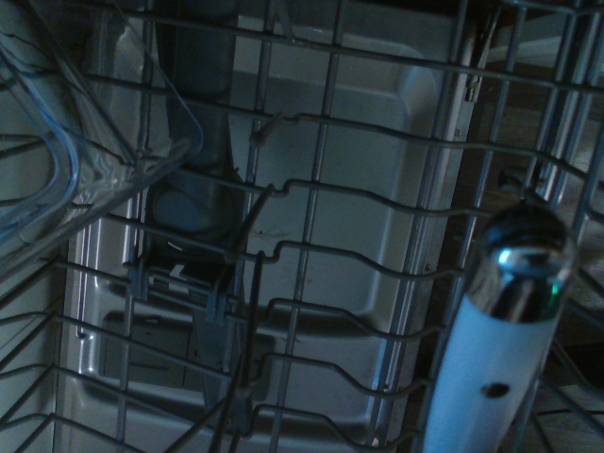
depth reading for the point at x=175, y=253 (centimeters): 28.2
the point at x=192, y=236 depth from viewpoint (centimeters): 26.7
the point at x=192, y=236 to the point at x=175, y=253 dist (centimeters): 2.0
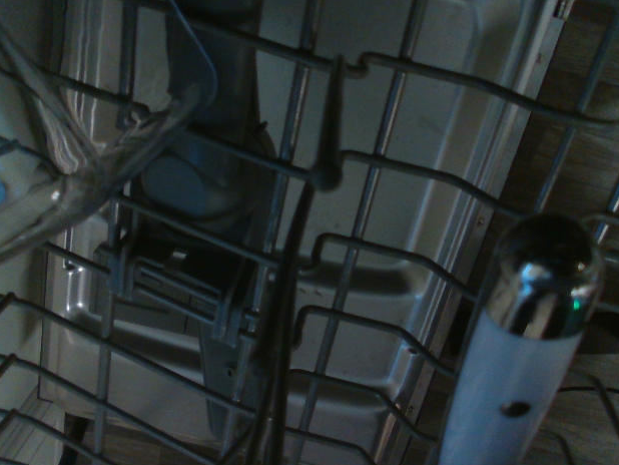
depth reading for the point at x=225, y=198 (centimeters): 19.9
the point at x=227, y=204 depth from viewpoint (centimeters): 20.0
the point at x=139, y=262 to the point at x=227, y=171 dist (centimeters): 4.8
